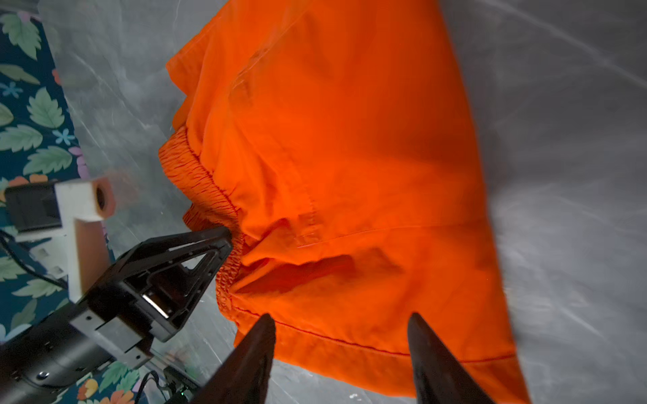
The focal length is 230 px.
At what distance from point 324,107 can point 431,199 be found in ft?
0.275

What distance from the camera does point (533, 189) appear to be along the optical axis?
0.412 ft

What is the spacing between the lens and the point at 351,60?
5.02 inches

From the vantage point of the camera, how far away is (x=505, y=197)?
132 mm

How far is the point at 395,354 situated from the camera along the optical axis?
0.085 m

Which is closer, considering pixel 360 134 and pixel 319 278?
pixel 360 134

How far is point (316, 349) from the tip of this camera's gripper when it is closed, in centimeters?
11.9

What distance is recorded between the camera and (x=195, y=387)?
16.84 inches

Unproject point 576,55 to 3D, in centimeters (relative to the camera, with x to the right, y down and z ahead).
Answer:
(11.3, -6.3, 10.7)

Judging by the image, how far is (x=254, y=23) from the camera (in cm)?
15.1

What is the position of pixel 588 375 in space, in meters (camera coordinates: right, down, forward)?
(0.145, 0.099, 0.131)

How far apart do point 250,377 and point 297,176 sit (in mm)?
117

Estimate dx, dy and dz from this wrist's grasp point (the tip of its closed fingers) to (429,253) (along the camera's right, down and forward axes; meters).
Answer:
(0.058, -0.017, 0.048)

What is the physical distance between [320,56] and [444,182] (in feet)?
0.326

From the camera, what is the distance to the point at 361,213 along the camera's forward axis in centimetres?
15.2

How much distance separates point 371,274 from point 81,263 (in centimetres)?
22.1

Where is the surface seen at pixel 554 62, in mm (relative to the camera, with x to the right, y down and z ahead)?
(106, -62, 111)

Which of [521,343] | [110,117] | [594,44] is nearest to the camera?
[594,44]

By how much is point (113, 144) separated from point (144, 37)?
21.2 cm

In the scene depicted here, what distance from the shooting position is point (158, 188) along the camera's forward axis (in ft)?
1.118

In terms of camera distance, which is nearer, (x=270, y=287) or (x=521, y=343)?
(x=521, y=343)

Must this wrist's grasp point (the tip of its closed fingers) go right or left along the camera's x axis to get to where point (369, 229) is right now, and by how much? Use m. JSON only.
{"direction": "right", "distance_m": 0.022}

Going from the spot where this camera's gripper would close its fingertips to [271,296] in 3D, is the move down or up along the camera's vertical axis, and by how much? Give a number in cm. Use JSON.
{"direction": "down", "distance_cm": 3.0}

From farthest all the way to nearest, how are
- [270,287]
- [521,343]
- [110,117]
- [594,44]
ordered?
[110,117], [270,287], [521,343], [594,44]

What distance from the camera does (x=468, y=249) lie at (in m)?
0.136

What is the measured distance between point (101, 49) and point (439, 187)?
50.4 cm
